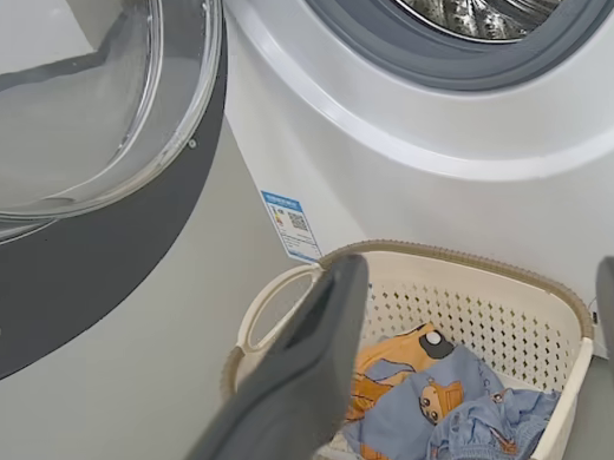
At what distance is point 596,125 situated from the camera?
37.9 cm

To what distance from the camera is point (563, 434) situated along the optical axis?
374mm

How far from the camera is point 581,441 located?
483 mm

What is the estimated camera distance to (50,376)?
30.15 inches

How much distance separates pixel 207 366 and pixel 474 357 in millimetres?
300

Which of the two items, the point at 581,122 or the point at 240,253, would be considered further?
the point at 240,253

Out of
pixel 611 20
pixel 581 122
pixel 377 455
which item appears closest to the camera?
pixel 611 20

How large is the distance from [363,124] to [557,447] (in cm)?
32.0

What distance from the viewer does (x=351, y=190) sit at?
604 mm

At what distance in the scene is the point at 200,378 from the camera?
690 mm

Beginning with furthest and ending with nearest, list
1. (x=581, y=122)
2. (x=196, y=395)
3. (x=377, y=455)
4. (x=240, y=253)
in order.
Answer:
(x=240, y=253) → (x=196, y=395) → (x=377, y=455) → (x=581, y=122)

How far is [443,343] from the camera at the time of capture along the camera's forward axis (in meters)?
0.570

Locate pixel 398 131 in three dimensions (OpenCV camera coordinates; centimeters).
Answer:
(8.1, -8.9, 52.3)

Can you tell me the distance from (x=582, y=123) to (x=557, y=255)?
0.420ft

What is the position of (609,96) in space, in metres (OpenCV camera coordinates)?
(0.203, -0.091, 0.359)

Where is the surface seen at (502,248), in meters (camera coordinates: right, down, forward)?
(0.172, 0.018, 0.506)

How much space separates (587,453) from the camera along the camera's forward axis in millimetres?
474

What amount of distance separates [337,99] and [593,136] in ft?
0.810

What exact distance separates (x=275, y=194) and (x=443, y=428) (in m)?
0.333

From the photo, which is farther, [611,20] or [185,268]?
[185,268]

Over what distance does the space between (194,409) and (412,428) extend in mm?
255

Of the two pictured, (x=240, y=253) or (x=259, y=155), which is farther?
(x=240, y=253)

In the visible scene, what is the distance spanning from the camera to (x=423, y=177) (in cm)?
51.7
